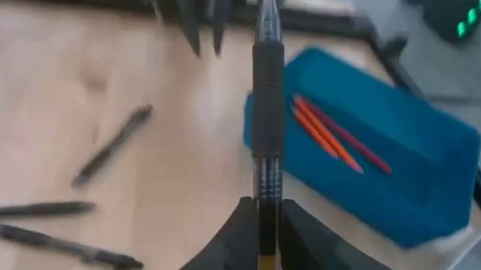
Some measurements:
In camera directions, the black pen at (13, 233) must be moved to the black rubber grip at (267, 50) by 8.0 inches to the right, 3.7 inches up and 6.7 inches back.
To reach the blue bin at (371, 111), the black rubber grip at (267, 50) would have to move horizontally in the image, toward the right.
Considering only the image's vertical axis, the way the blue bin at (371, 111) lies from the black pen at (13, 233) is up.
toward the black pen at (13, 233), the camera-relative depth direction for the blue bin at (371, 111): closer
